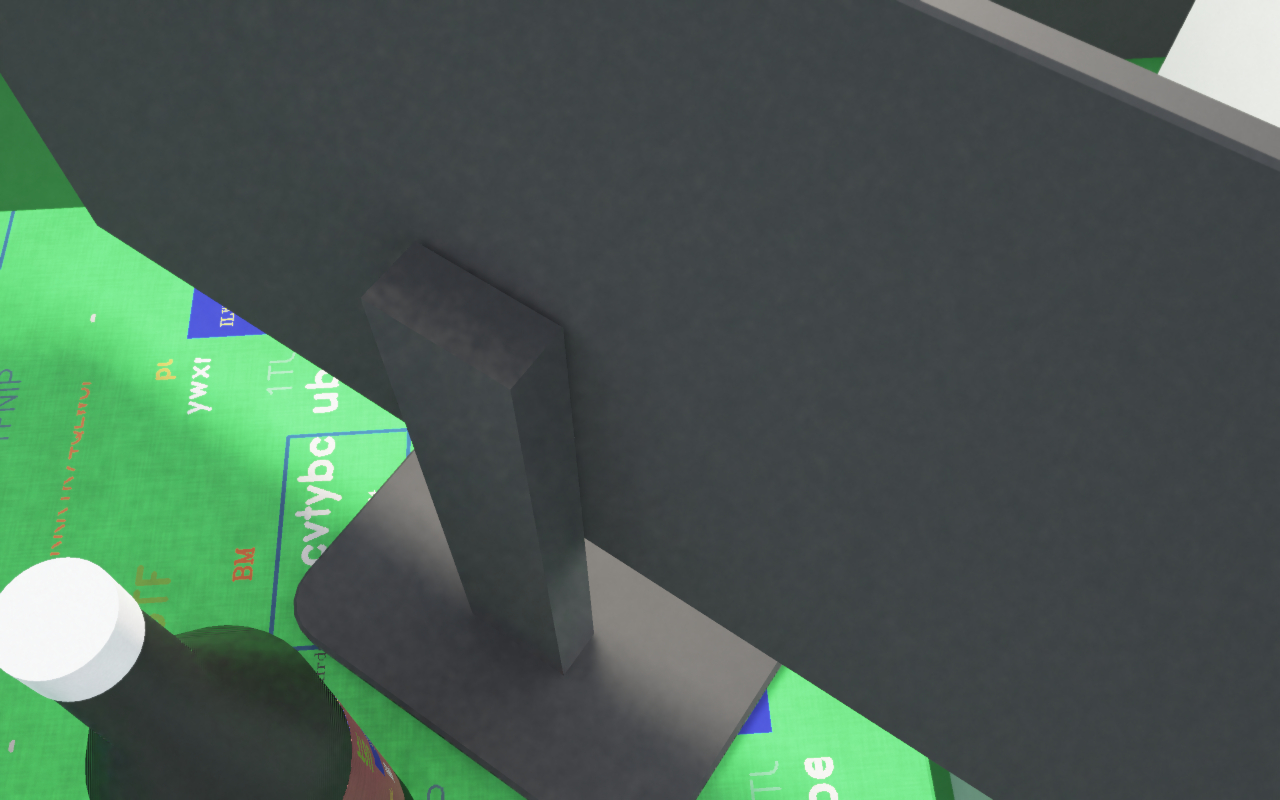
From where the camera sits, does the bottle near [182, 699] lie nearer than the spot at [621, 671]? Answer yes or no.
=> Yes
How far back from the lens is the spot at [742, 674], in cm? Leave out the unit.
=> 56.8
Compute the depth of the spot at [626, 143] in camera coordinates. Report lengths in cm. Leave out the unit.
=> 26.0
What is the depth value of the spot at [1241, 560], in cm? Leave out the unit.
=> 24.3
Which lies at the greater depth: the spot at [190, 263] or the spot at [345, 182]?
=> spot at [190, 263]
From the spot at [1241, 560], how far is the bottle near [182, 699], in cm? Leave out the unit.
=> 26.1
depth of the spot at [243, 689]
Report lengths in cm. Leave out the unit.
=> 34.9
